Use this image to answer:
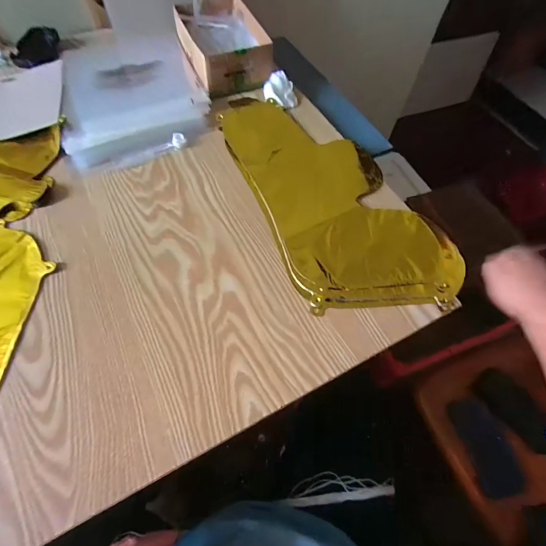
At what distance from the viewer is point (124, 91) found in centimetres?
55.3

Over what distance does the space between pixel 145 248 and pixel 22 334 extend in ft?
0.526

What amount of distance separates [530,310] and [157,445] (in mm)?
423

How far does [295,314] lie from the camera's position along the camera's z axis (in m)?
0.374

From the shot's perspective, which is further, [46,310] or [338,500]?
[338,500]

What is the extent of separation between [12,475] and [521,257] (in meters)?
0.613

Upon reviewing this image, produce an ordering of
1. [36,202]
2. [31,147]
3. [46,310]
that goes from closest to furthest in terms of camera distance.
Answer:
[46,310] < [36,202] < [31,147]

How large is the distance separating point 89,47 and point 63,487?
28.25 inches

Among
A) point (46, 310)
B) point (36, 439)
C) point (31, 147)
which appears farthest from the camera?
point (31, 147)

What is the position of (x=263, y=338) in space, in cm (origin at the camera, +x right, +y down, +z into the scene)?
(-1.0, 7.4, 35.9)

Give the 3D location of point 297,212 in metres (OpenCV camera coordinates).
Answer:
(0.034, -0.083, 0.439)

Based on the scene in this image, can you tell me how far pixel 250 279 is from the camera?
0.395 meters

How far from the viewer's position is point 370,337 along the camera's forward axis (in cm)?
36.4

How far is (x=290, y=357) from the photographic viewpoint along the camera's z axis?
349 mm

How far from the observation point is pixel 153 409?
321 mm

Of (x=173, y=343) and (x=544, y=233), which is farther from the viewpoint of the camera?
(x=544, y=233)

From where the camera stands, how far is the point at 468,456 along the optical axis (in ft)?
2.005

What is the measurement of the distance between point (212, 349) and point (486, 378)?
574 mm

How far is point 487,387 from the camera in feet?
2.053

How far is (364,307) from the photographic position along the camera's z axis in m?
0.383

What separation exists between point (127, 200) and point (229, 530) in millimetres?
454

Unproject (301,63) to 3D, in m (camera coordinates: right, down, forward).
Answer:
(0.058, -0.419, 0.640)

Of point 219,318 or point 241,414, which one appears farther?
point 219,318
